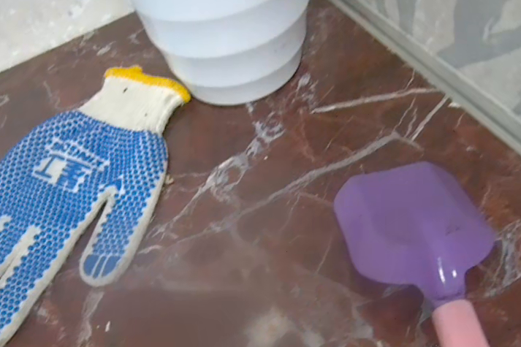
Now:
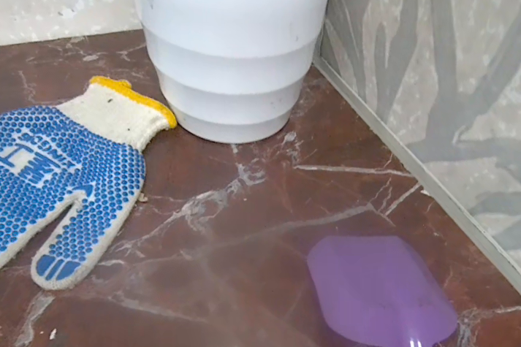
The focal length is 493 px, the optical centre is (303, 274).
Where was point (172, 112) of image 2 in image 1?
[183, 86]
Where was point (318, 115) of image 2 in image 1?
[332, 48]
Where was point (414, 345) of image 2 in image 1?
[446, 275]
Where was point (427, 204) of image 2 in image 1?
[457, 118]
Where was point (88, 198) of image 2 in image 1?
[118, 192]
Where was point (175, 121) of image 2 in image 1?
[188, 94]
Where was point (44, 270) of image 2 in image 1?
[90, 269]
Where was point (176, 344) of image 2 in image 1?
[217, 315]
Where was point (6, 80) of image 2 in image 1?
[34, 94]
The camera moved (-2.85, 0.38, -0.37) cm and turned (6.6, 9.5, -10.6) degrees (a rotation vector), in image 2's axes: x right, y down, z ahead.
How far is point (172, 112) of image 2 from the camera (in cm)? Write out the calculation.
Match in image 1: (183, 86)
Lens distortion: small, but non-square pixels can throw off triangulation
Estimated depth ≈ 35.0 cm
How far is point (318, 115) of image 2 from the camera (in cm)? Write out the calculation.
Match in image 1: (332, 48)
Lens distortion: small, but non-square pixels can throw off triangulation
Estimated depth ≈ 38.5 cm
